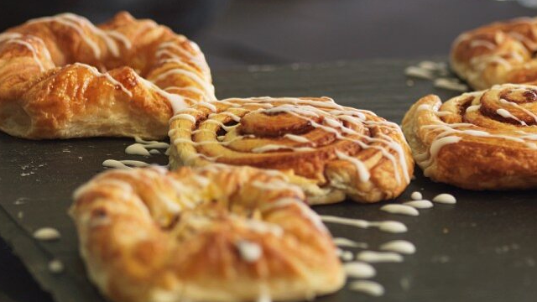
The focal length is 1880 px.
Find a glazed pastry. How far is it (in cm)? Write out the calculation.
Location: (202, 242)
Endpoints: (76, 228), (335, 252)
Span in pixels = √((335 − 76)² + (252 − 228)²) = 260 px
True span ≈ 10.8 cm
Depth = focal length × true span / span in pixels = 1880 × 10.8 / 260 = 78.1 cm
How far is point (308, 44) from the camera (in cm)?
121.5
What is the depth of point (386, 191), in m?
0.853
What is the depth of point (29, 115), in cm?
90.7
